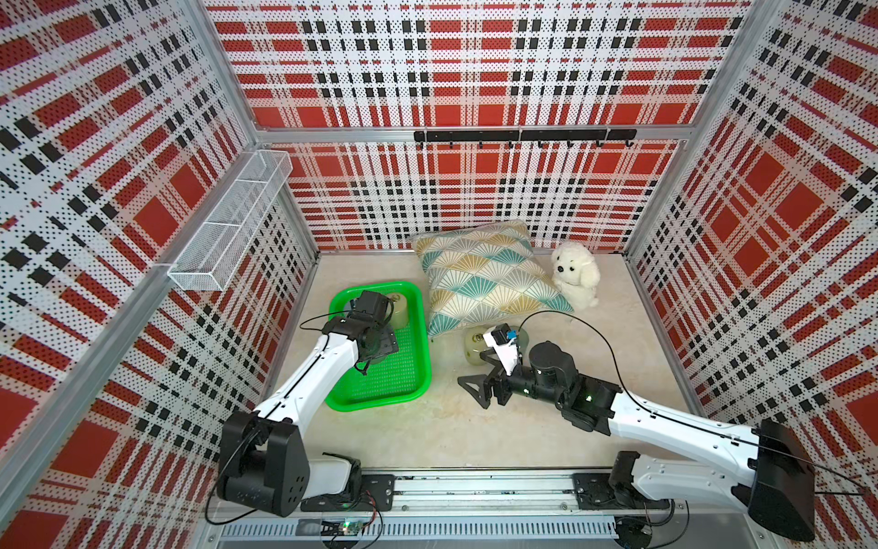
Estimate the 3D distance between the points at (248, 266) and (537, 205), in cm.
90.4
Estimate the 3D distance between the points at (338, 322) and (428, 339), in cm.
34.2
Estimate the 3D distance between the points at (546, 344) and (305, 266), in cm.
99.9
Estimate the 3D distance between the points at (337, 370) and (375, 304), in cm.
17.3
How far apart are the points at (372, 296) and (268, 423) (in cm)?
29.8
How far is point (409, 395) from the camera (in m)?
0.802
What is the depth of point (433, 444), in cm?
81.9
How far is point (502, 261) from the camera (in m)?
0.984
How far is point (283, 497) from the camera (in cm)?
41.2
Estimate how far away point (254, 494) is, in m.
0.415
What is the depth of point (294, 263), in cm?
116.8
